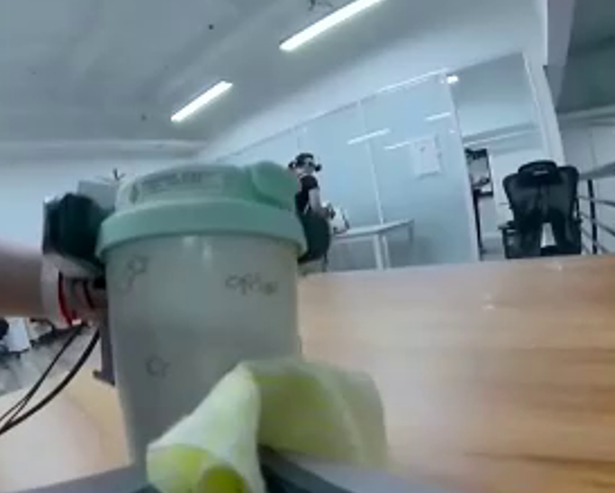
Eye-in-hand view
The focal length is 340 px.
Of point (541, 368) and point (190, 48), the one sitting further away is point (190, 48).
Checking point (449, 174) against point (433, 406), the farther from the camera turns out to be point (449, 174).
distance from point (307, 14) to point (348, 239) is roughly 2.78 metres
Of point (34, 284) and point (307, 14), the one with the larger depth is point (307, 14).
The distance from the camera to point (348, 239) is 3.56 metres.
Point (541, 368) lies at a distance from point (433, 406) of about 0.12 metres.
